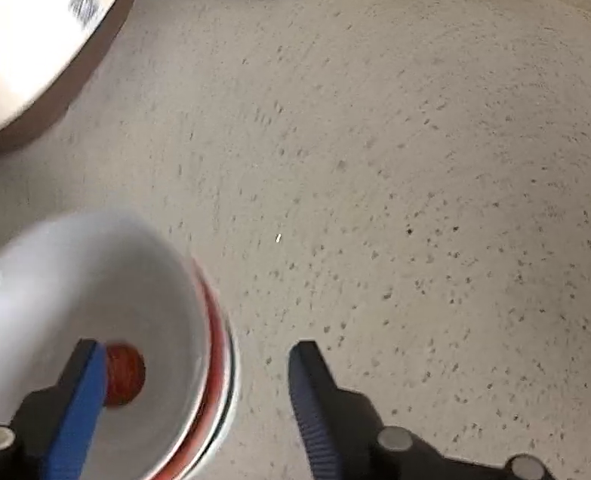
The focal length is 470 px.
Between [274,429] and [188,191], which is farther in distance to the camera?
[188,191]

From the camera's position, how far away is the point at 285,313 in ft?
0.674

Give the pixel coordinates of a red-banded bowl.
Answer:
(213, 364)

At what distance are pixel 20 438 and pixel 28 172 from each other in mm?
252

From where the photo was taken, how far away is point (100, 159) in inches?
10.49

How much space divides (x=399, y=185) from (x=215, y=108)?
0.122 m

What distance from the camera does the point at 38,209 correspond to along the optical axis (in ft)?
0.828

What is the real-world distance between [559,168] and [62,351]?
26.7 cm

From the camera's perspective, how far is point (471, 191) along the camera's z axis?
0.228m

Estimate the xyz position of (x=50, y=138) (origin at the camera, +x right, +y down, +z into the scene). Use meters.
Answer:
(-0.166, -0.073, 0.284)

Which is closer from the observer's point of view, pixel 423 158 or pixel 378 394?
pixel 378 394

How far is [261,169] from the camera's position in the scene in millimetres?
248

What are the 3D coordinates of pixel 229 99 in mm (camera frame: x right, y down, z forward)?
(-39, -88, 279)

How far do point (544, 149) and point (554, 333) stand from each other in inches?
4.23

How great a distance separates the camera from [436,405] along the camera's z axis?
0.585ft

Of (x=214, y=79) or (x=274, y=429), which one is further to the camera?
(x=214, y=79)

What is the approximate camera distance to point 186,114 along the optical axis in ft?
0.907

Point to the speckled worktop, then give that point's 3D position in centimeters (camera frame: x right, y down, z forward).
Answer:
[456, 186], at (8.4, -2.7, 23.0)

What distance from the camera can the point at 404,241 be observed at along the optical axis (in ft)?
0.715
